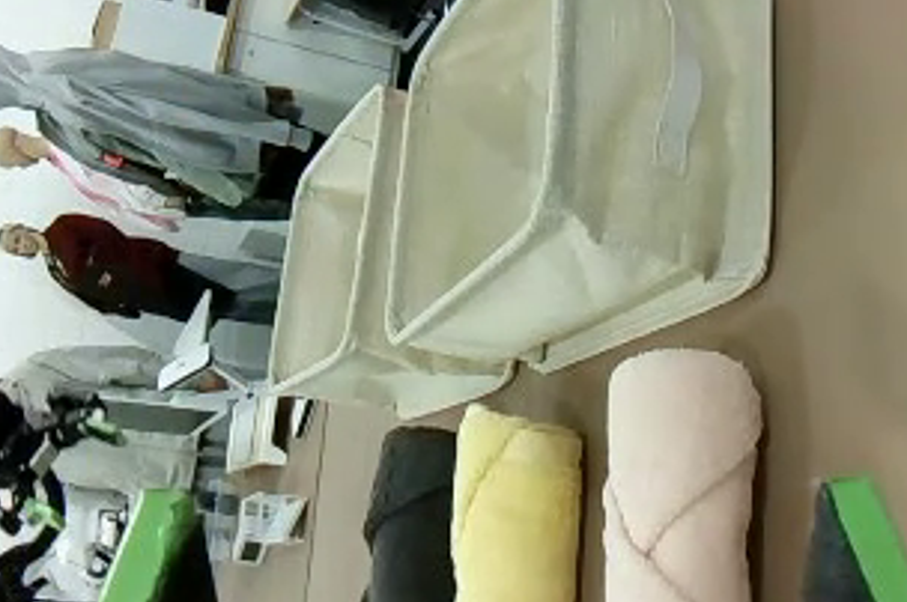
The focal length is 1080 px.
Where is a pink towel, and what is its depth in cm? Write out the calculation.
Location: (675, 582)
Edges: (603, 584), (749, 590)
Size in pixels = sqrt((749 - 603)**2 + (590 - 584)**2) = 146 px
True size ~ 6.8 cm
Distance from the camera = focal length * true size / size in pixels = 1080 * 6.8 / 146 = 50.3 cm
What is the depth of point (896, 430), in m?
0.43
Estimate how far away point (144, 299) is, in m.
5.14
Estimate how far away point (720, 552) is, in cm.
46.5
